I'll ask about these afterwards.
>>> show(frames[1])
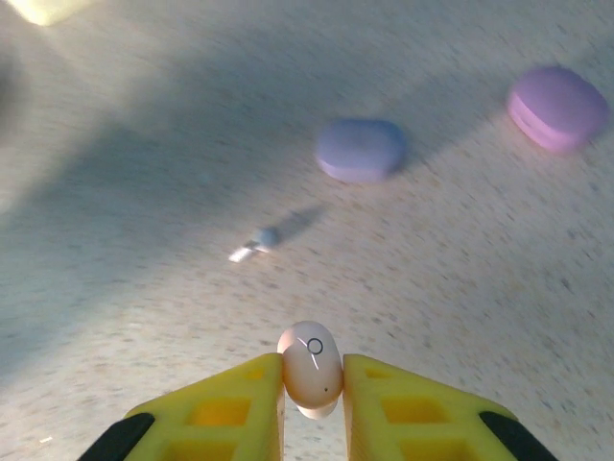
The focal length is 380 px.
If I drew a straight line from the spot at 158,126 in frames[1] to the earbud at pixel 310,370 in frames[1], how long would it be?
29.9 cm

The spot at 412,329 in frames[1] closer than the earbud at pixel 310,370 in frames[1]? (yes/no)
no

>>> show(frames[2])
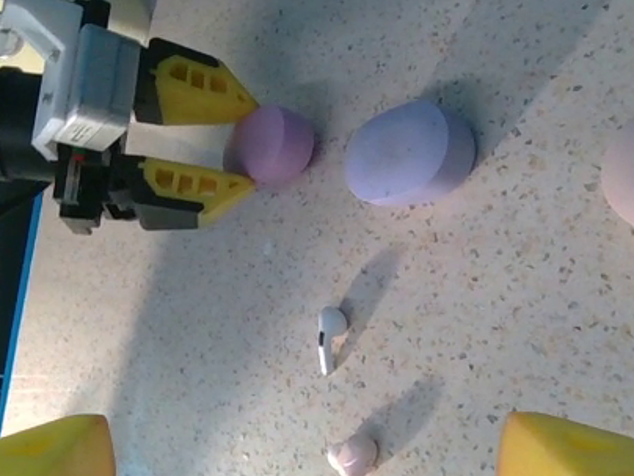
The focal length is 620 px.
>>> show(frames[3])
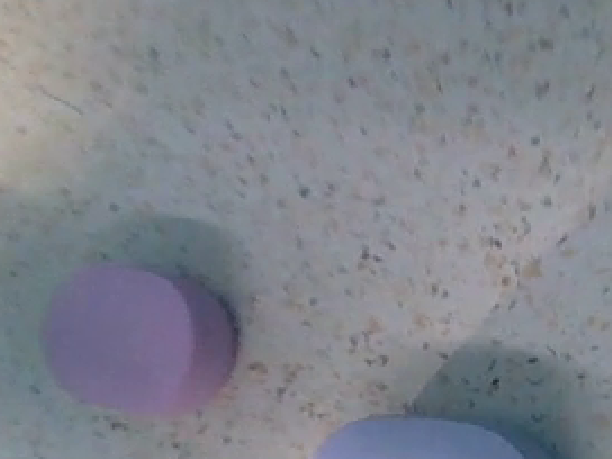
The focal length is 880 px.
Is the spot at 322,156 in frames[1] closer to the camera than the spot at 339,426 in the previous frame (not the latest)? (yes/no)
yes

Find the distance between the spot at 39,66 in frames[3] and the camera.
32.5 cm

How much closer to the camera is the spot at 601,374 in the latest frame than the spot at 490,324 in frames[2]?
4.7 cm

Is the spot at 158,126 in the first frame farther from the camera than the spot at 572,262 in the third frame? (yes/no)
yes

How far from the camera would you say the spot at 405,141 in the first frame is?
27.1 cm

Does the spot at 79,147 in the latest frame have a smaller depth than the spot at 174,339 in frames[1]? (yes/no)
no

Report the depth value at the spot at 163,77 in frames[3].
29.0 cm

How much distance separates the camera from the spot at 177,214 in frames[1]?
28.6 cm

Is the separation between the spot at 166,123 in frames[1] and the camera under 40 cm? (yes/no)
yes

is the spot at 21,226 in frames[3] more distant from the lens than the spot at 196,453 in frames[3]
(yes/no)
yes

